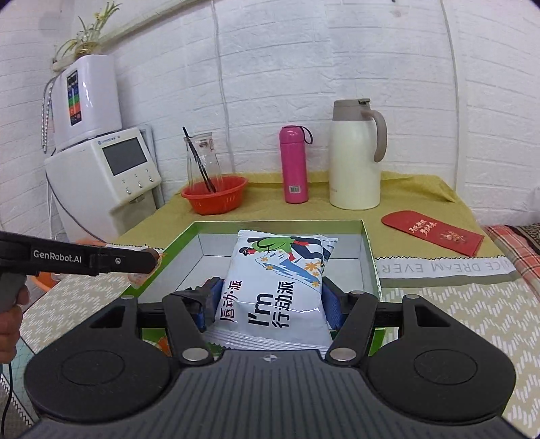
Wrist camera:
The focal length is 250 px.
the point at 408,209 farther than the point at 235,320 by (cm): 41.3
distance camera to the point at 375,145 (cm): 51.6
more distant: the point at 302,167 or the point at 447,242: point at 302,167
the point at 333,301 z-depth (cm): 10.6
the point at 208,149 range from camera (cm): 62.3
